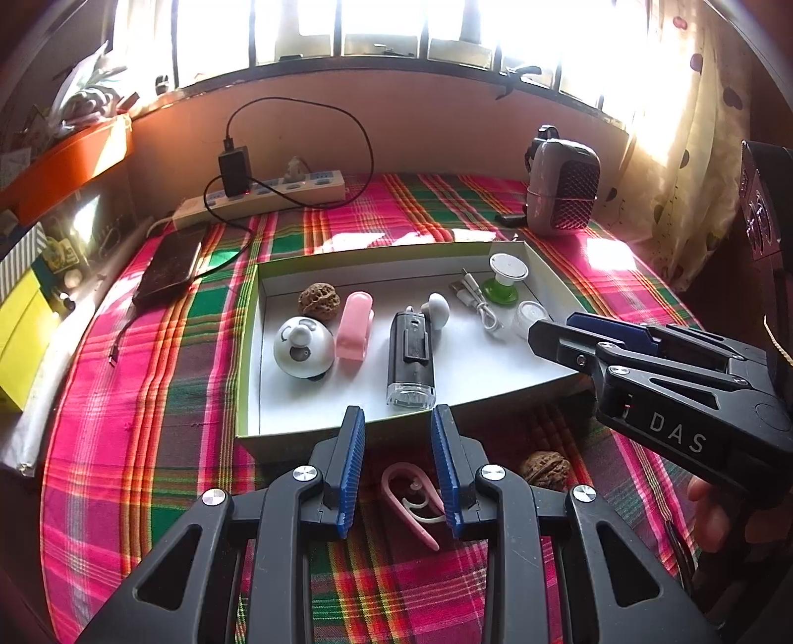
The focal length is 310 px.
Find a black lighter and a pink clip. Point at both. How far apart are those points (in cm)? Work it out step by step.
Black lighter: at (411, 376), depth ≈ 17.1 cm
Pink clip: at (353, 332), depth ≈ 19.1 cm
Gap in the image plane ≈ 4.4 cm
Depth gap = 19.1 - 17.1 = 2.0 cm
Total distance = √(gap in the image plane² + depth gap²) = √(4.4² + 2.0²) = 4.8 cm
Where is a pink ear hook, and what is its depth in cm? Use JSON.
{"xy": [409, 470], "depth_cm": 14.1}
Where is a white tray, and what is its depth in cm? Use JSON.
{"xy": [285, 414], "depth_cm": 17.2}
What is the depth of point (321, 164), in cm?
45.2
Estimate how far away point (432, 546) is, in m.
0.117
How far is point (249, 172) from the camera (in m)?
0.355
